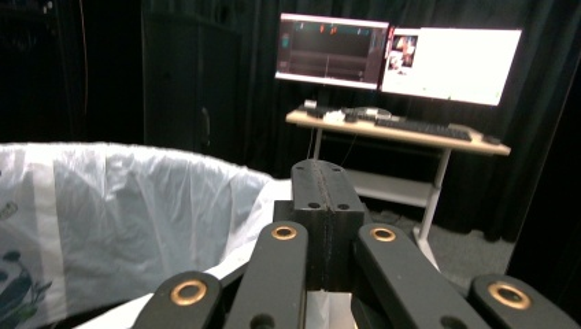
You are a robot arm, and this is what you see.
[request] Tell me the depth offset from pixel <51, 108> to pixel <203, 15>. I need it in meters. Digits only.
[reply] 0.81
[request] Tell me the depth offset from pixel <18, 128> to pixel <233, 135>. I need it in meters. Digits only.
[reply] 0.93
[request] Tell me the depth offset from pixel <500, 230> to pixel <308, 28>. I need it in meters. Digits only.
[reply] -0.25
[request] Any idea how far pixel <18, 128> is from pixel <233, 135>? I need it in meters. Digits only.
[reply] 1.16
